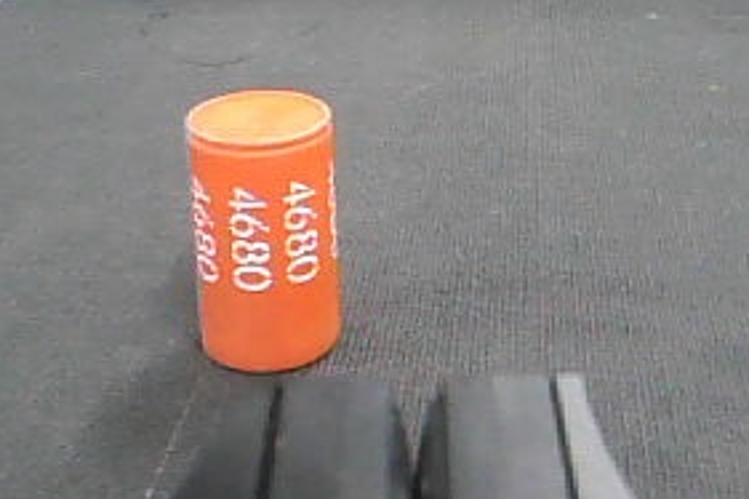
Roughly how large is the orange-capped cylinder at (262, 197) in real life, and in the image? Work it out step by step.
Real span ≈ 8.9 cm
Edge pixels: (258, 91), (270, 371)
Span in pixels = √((270 - 258)² + (371 - 91)²) = 280 px
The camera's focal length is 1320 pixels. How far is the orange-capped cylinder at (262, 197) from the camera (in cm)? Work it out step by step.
Depth = focal length × real span / span in pixels = 1320 × 8.9 / 280 = 42.0 cm
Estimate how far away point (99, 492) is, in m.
0.368
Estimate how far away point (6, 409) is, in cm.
40.6
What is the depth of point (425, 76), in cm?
67.8
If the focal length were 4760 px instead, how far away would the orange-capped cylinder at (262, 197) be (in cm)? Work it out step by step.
Depth = focal length × real span / span in pixels = 4760 × 8.9 / 280 = 151.3 cm
